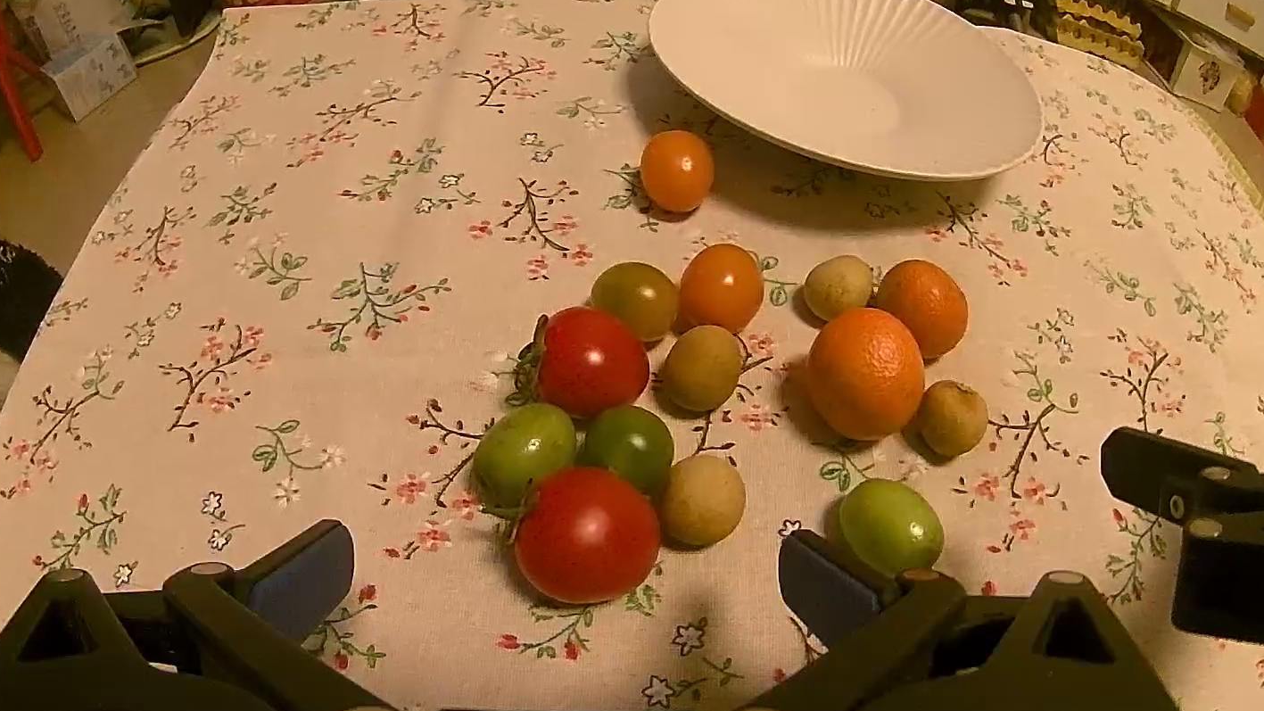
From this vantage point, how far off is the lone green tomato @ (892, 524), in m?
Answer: 0.175 metres
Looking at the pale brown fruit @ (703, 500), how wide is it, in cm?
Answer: 2.4 centimetres
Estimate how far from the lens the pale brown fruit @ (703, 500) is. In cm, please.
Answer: 18.7 centimetres
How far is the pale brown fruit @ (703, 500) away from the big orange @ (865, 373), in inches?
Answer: 2.5 inches
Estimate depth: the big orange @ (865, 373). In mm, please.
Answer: 191 millimetres
